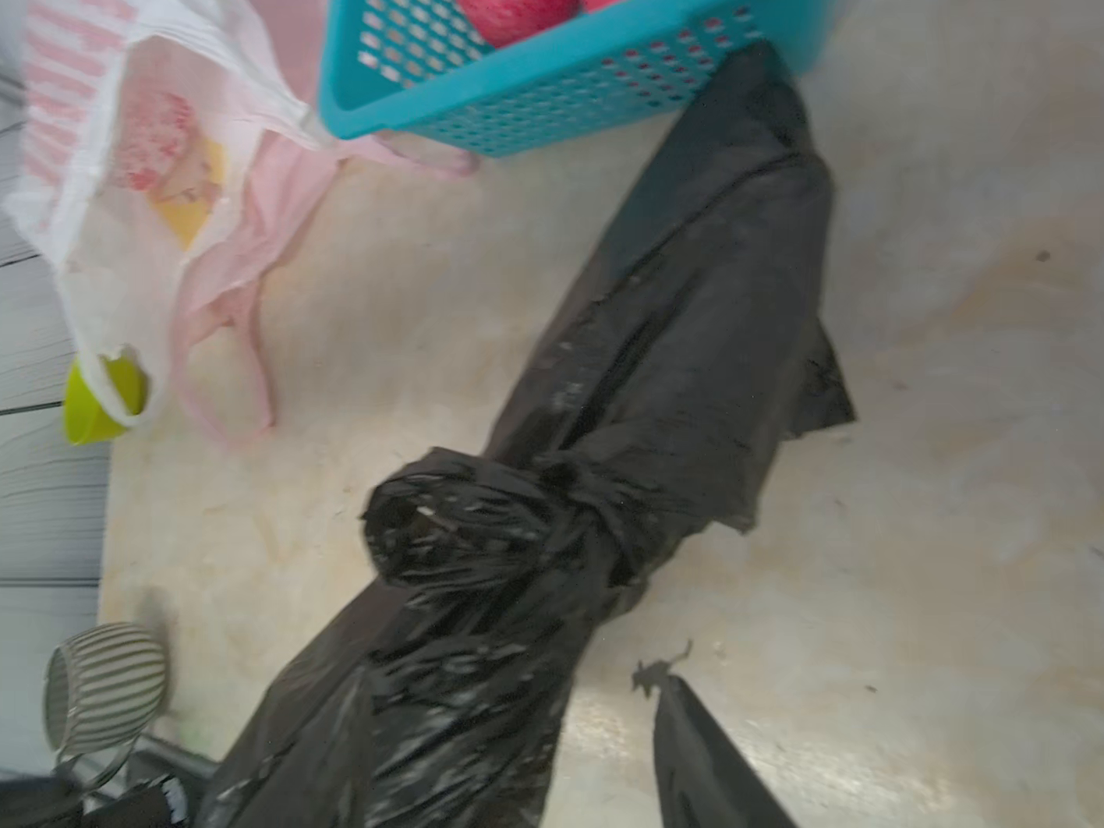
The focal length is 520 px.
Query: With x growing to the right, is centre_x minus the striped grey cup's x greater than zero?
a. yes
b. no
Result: a
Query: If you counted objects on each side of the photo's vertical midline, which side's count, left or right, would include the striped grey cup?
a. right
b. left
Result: b
